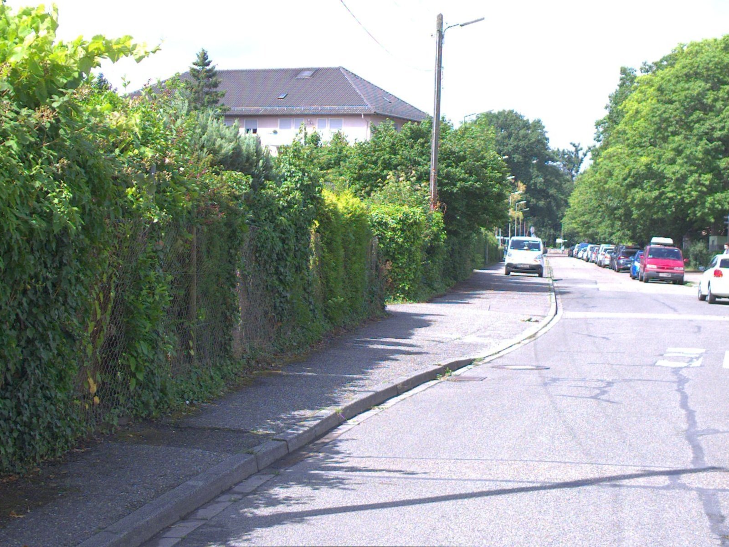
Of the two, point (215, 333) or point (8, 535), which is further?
point (215, 333)

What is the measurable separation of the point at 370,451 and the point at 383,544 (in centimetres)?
383

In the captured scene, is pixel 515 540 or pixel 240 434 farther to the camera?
pixel 240 434

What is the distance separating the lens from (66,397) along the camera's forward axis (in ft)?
31.5

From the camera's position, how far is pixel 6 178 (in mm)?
7524

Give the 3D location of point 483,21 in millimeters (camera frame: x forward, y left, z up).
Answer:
(43158, -3285, 6903)

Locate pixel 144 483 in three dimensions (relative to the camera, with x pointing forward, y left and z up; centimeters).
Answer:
(931, 131, -125)

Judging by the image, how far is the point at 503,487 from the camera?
10.4m

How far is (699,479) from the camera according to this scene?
1084cm

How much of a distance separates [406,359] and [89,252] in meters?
11.2

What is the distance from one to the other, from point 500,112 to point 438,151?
8286 mm

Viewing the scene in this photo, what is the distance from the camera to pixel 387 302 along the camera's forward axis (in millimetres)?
29929

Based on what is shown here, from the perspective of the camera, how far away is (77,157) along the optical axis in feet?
29.6

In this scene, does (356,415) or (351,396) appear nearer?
(356,415)

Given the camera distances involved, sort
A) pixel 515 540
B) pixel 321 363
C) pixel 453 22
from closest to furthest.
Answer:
pixel 515 540, pixel 321 363, pixel 453 22

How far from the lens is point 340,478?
416 inches

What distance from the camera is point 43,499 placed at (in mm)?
8629

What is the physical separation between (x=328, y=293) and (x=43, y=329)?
13.3 meters

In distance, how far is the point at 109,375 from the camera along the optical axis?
37.2ft

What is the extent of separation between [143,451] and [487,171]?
125ft

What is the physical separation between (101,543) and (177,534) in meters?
0.77

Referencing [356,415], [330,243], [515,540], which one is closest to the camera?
[515,540]

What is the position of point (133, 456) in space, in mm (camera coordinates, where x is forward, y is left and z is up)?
(10430, 1547, -1215)
